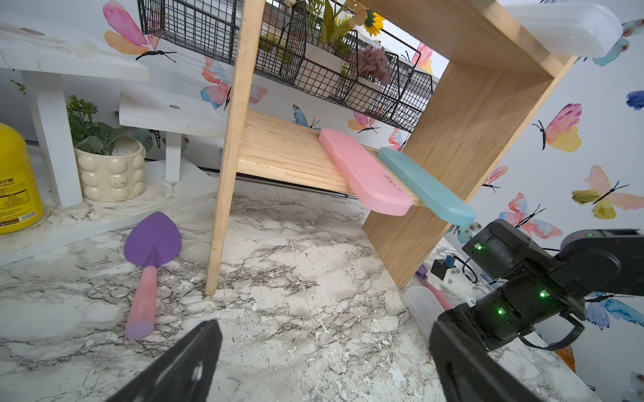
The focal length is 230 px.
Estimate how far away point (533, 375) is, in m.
0.43
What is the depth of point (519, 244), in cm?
28.0
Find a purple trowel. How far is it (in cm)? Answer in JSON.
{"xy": [153, 243], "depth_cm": 35.3}
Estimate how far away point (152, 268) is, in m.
0.32
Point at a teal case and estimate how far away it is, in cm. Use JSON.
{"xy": [450, 208], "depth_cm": 30.6}
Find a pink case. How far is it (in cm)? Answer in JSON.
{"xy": [376, 189], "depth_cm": 25.9}
